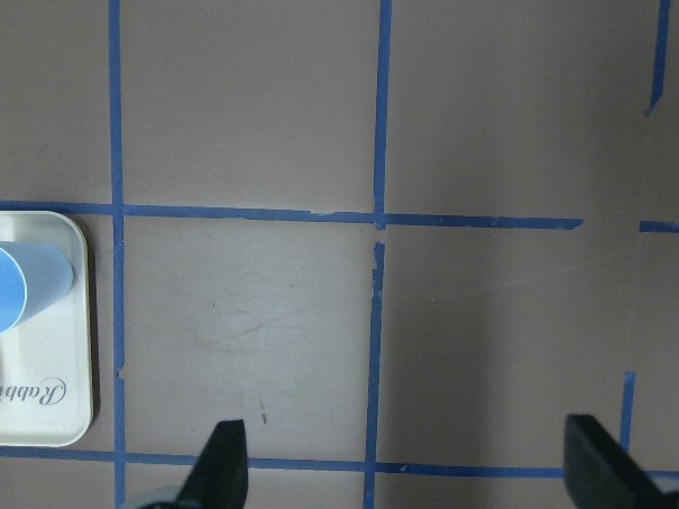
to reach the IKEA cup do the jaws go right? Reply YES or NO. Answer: NO
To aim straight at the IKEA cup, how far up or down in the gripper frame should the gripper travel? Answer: Up by 0.005 m
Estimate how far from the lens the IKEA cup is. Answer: ~0.419 m
